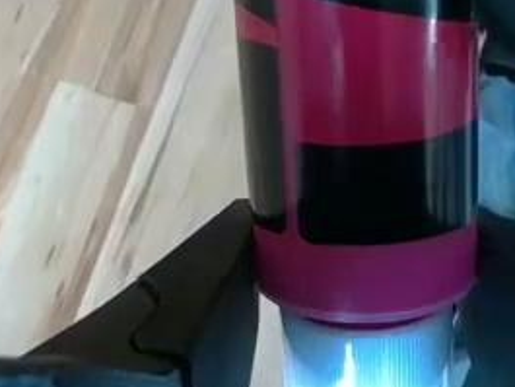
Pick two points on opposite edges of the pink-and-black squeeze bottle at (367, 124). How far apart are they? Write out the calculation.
Real span ≈ 3.0 cm
Edge pixels: (245, 124), (475, 124)
Span in pixels = 475 - 245 = 230 px
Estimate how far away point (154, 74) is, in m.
0.23
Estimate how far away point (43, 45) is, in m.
0.19
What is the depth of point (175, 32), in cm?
22.9
